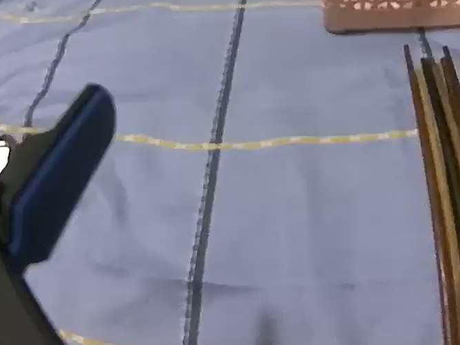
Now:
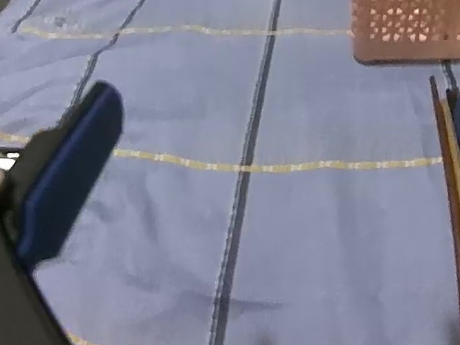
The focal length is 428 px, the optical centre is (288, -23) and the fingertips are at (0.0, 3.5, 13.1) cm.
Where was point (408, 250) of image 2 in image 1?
[383, 227]
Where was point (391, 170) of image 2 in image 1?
[365, 143]
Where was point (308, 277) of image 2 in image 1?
[279, 259]
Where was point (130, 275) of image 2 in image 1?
[100, 263]
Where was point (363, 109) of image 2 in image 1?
[334, 81]
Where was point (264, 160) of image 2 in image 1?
[234, 137]
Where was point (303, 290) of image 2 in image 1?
[274, 273]
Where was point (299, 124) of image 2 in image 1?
[270, 98]
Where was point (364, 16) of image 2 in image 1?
out of view
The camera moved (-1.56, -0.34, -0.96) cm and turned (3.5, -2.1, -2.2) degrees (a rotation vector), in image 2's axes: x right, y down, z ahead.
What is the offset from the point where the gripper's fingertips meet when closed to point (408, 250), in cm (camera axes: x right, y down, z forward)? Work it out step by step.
Same point in image 1: (383, 227)
Lens distortion: too large to triangulate
Depth ~ 22.2 cm
Right of the camera ~ 7.6 cm
Down from the camera ~ 17.3 cm
Offset = (right, down, depth) - fingertips = (7.6, 17.3, 22.2) - (0.0, 3.5, 13.1) = (7.6, 13.8, 9.1) cm
Between the fingers? no
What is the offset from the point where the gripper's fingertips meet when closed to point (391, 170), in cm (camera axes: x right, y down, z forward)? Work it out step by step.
Same point in image 1: (365, 143)
Lens distortion: too large to triangulate
Depth ~ 27.6 cm
Right of the camera ~ 7.4 cm
Down from the camera ~ 13.8 cm
Offset = (right, down, depth) - fingertips = (7.4, 13.8, 27.6) - (0.0, 3.5, 13.1) = (7.4, 10.3, 14.5) cm
Between the fingers? no
